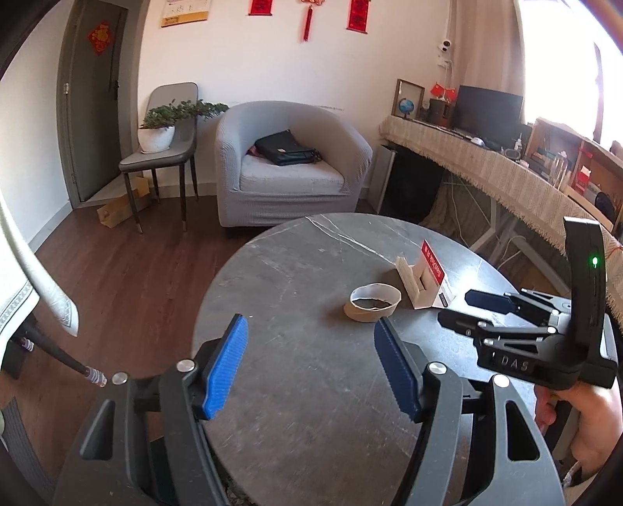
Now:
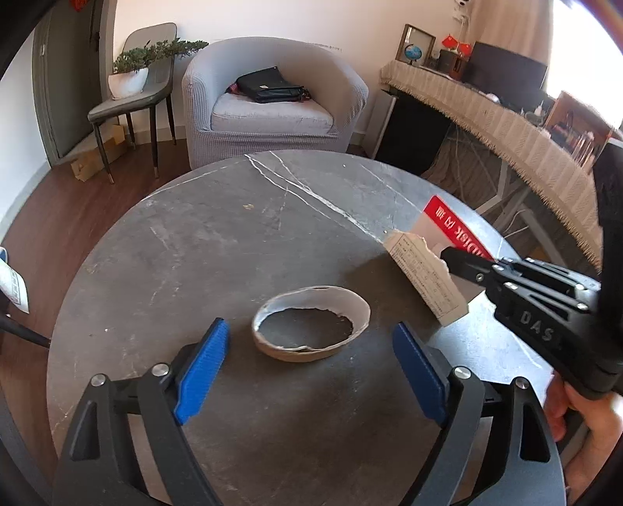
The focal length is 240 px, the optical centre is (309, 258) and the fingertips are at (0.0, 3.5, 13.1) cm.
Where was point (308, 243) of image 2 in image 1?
[361, 268]
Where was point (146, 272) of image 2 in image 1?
[270, 285]
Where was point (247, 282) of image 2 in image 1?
[334, 288]
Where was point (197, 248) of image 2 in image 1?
[300, 272]
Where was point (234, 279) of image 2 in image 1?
[326, 287]
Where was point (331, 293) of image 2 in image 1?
[383, 287]
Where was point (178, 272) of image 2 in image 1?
[293, 284]
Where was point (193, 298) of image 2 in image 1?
[307, 297]
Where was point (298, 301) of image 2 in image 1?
[367, 292]
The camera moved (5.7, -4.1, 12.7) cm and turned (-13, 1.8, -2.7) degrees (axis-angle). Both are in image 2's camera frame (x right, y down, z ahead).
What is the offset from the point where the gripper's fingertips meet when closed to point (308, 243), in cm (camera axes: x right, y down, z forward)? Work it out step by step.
In image 1: (361, 268)
Lens distortion: small
Corrected for the turn = (361, 268) rotated by (13, -1.8, 2.7) degrees = (355, 215)
Parallax in x = 355 − 308 = 47 px
Pixels from centre = 355 − 309 = 46 px
Depth = (focal length × move right − pixels from centre × move ahead) ÷ parallax = (240 × 5.7 − 46 × 12.7) ÷ 47 = (1368 − 584.2) ÷ 47 = 783.8 ÷ 47 = 16.7 cm
Right of the camera = (x − centre x) × depth ÷ focal length = (308 − 309) × 16.7 ÷ 240 = -0.1 cm
Down from the camera = (y − centre y) × depth ÷ focal length = (243 − 258) × 16.7 ÷ 240 = -1.0 cm
Offset = (right, down, depth) − fingertips = (-0.1, -1.0, 16.7) − (0.0, 3.5, 13.1) = (-0.1, -4.5, 3.6) cm
Would the fingertips close on that exact spot? no
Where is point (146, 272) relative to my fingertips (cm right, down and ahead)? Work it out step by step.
In image 1: (270, 285)
Lens distortion: too large to triangulate
Estimated depth ≈ 13.2 cm
Right of the camera ≈ -10.8 cm
Down from the camera ≈ 1.0 cm
Offset = (right, down, depth) − fingertips = (-10.8, 1.0, 13.2) − (0.0, 3.5, 13.1) = (-10.8, -2.5, 0.1) cm
Would the fingertips close on that exact spot? no
